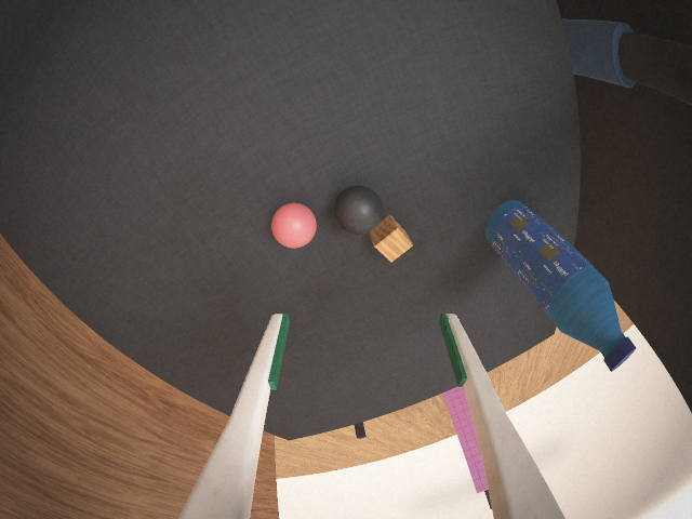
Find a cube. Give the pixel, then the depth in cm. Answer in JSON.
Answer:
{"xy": [390, 239], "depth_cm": 25.6}

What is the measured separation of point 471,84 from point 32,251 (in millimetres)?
566

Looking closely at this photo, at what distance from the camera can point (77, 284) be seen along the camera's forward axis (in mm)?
257

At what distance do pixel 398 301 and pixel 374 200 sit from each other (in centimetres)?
16.9

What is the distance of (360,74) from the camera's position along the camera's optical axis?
188 millimetres

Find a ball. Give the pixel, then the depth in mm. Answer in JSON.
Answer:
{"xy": [358, 210], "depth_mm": 219}

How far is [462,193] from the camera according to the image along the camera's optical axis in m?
0.27

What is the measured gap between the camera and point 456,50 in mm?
179

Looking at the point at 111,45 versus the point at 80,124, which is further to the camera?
the point at 80,124

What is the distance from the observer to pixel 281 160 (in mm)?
224

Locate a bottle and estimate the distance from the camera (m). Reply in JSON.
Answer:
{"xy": [559, 280], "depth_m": 0.194}

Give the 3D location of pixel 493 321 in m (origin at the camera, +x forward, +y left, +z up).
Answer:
(0.427, -0.253, -0.107)

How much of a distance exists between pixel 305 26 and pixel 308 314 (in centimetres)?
30.6

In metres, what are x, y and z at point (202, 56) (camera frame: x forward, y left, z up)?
(0.158, 0.112, 0.158)

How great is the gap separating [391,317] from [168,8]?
421 mm

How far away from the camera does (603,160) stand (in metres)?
0.38

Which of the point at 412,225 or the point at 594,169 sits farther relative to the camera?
the point at 594,169

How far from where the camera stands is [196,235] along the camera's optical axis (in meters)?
0.25

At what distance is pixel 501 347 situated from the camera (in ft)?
1.63

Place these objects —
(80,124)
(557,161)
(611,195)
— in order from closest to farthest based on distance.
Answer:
(80,124) < (557,161) < (611,195)
